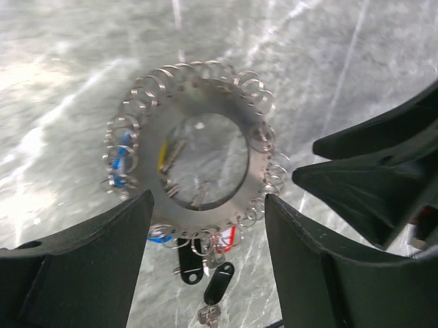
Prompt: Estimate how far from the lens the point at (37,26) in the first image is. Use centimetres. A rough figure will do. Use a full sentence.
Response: Seen from the camera, the point at (37,26) in the first image lies at a depth of 17 centimetres.

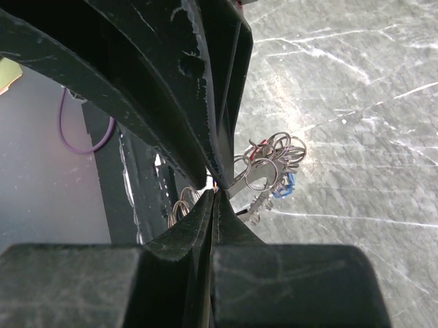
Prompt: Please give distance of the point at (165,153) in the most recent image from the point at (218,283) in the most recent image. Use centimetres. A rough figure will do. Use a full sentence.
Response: In the real scene, the point at (165,153) in the most recent image and the point at (218,283) in the most recent image are separated by 10 centimetres, point to point.

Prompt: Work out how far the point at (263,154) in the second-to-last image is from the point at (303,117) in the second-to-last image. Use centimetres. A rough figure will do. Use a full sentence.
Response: The 3D distance between the point at (263,154) in the second-to-last image and the point at (303,117) in the second-to-last image comes to 6 centimetres.

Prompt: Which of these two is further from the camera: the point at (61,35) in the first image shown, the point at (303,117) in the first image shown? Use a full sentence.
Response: Of the point at (61,35) in the first image shown and the point at (303,117) in the first image shown, the one with the larger depth is the point at (303,117) in the first image shown.

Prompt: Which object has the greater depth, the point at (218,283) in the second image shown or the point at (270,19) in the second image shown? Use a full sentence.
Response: Of the two, the point at (218,283) in the second image shown and the point at (270,19) in the second image shown, the farther is the point at (270,19) in the second image shown.

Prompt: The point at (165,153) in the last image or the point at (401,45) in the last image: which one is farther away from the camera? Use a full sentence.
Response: Of the point at (165,153) in the last image and the point at (401,45) in the last image, the more distant from the viewpoint is the point at (401,45) in the last image.

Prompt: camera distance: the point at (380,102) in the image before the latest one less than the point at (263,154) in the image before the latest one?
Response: No

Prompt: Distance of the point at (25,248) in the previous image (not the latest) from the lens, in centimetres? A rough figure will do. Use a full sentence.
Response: Looking through the camera, the point at (25,248) in the previous image (not the latest) is about 7 centimetres away.

